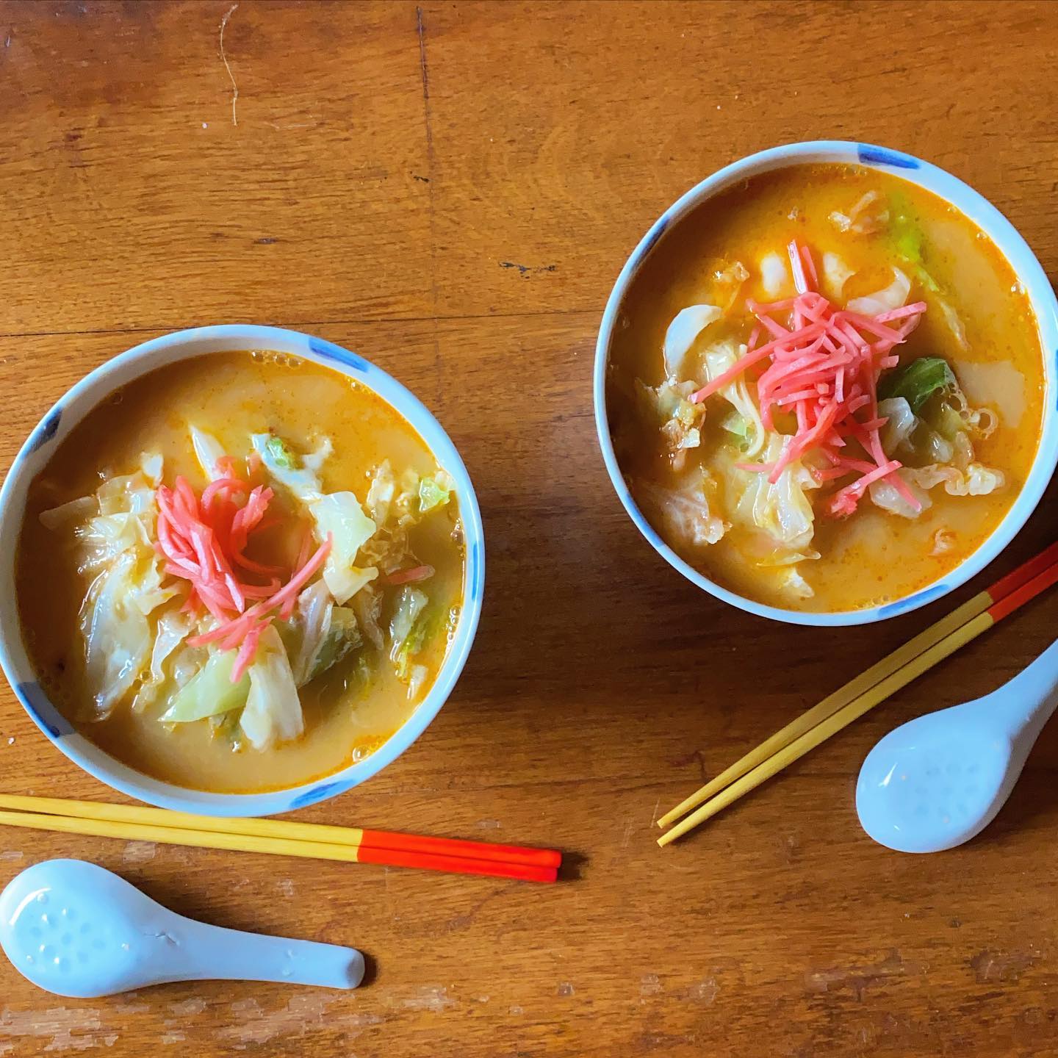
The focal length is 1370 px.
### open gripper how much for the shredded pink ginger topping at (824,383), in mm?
69 millimeters

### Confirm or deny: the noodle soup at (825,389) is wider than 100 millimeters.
Yes

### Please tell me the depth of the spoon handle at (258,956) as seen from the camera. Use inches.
20.5 inches

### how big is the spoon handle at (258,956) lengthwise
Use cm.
7.2 centimeters

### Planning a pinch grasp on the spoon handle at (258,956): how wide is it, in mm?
18 millimeters

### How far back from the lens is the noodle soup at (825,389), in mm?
461 millimeters

